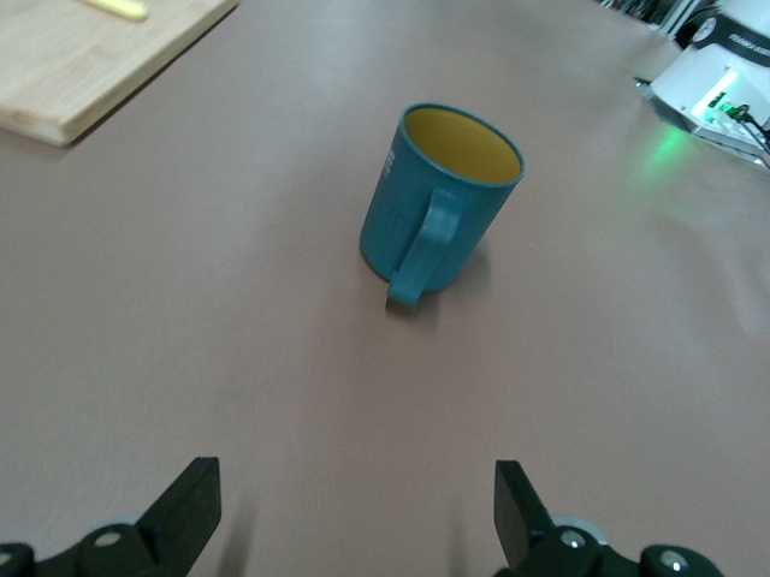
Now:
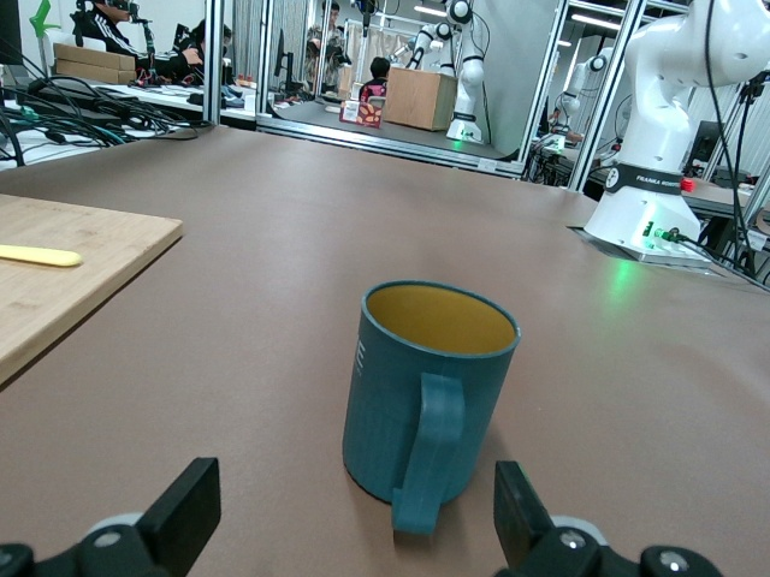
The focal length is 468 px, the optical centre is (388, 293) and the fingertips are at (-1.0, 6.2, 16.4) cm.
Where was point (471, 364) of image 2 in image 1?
[474, 189]
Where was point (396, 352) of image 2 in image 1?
[418, 166]
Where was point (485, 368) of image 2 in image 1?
[485, 195]
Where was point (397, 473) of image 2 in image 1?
[398, 259]
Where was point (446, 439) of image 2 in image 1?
[439, 240]
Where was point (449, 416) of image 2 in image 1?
[445, 224]
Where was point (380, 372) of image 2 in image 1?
[403, 179]
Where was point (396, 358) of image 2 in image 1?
[417, 171]
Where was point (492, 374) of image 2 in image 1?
[491, 201]
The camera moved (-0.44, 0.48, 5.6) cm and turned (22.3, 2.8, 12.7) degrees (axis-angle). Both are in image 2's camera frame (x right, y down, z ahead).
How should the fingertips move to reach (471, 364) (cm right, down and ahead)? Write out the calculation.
Same point in image 1: (474, 189)
Lens distortion: small
Without the rotation = (474, 189) rotated by (-22.3, -2.8, -12.7) degrees = (445, 359)
Parallax in x = 445 - 471 = -26 px
Pixels from centre = 445 - 388 = 57 px
Depth = (focal length * move right - pixels from centre * move ahead) / parallax = (468 * (-0.44) - 57 * 5.6) / (-26) = (-205.92 - 319.2) / (-26) = -525.12 / (-26) = 20.2 cm
Right of the camera = (x - centre x) * depth / focal length = (471 - 388) * 20.2 / 468 = 3.6 cm
Down from the camera = (y - centre y) * depth / focal length = (364 - 293) * 20.2 / 468 = 3.1 cm
From the fingertips = (right, down, depth) - fingertips = (3.6, 3.1, 20.2) - (-1.0, 6.2, 16.4) = (4.6, -3.1, 3.8) cm
Is that point where the fingertips would close? no
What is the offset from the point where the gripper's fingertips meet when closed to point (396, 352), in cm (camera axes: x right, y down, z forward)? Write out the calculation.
Same point in image 1: (418, 166)
Lens distortion: small
Without the rotation = (418, 166) rotated by (-22.3, -2.8, -12.7) degrees = (387, 349)
Parallax in x = 387 - 396 = -9 px, too small to triangulate
Depth ≈ 20.7 cm
Right of the camera = (x - centre x) * depth / focal length = (396 - 388) * 20.7 / 468 = 0.4 cm
Down from the camera = (y - centre y) * depth / focal length = (352 - 293) * 20.7 / 468 = 2.6 cm
From the fingertips = (right, down, depth) - fingertips = (0.4, 2.6, 20.7) - (-1.0, 6.2, 16.4) = (1.4, -3.6, 4.3) cm
Is that point where the fingertips would close? no
